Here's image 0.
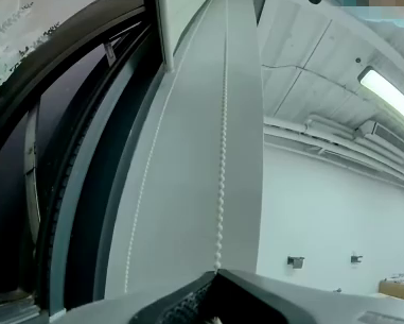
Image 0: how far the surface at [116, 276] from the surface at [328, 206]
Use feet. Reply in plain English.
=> Close to 7.8ft.
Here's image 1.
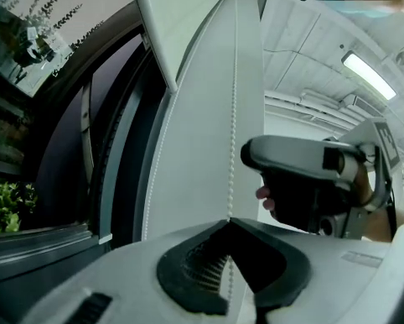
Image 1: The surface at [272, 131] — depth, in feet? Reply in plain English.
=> I'd estimate 5.6ft.
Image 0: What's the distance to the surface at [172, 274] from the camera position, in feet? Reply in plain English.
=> It's roughly 0.6ft from the lens.
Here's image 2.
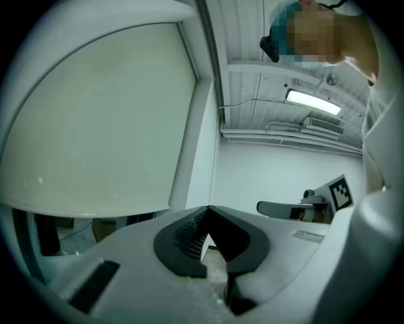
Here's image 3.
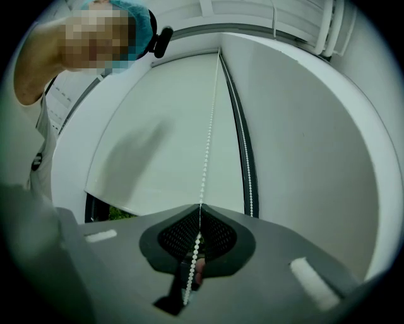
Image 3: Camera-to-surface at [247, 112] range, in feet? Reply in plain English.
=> It's about 0.9ft away.
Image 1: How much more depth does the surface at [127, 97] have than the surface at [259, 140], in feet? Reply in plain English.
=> Something like 0.4ft.
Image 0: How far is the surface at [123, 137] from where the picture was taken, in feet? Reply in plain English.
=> About 0.8ft from the camera.
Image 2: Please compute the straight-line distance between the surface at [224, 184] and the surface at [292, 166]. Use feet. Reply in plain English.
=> Around 5.3ft.
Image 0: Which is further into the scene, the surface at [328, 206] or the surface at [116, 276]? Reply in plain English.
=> The surface at [328, 206] sits farther back.
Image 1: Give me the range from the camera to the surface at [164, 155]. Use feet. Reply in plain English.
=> Its depth is about 0.9ft.
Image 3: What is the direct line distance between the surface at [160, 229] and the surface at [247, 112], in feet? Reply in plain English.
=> ~1.2ft
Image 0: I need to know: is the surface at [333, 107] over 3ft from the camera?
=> yes
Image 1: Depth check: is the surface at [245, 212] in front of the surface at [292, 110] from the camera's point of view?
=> yes
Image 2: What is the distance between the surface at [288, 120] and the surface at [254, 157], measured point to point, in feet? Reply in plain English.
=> Straight line: 3.7ft.
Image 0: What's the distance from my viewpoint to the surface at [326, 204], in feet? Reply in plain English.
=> It's 5.6ft away.
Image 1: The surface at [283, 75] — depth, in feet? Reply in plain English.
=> Around 4.4ft.
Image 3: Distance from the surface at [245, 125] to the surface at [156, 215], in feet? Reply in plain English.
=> Somewhere around 1.1ft.
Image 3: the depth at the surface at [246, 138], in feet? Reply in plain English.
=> 0.9ft or so.
